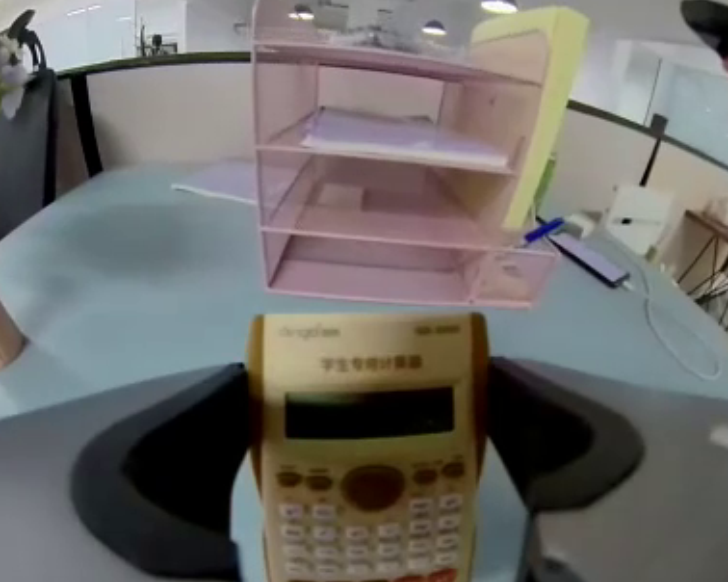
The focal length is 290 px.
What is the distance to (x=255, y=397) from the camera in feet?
0.348

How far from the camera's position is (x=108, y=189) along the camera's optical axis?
45.6 cm

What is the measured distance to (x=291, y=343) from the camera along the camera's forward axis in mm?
108

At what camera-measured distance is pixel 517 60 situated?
195 millimetres

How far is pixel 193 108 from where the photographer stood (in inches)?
20.70

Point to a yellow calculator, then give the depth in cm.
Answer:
[366, 480], 10.0 cm

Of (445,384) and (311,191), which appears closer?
(445,384)

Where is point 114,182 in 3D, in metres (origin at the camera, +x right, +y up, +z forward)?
(-0.550, 0.210, 0.487)

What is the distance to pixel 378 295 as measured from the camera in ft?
1.071

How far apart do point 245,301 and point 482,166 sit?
26.7 centimetres

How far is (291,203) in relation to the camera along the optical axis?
0.998 feet

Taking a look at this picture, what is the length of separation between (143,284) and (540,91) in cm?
44.2

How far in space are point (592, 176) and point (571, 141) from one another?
0.177 m

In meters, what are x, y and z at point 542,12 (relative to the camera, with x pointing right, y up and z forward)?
(0.194, 0.280, 0.187)

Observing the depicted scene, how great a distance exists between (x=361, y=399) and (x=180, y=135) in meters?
0.752

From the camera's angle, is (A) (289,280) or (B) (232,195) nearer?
(A) (289,280)

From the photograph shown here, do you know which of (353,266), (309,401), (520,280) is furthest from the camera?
(353,266)

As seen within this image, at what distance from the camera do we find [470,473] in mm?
102
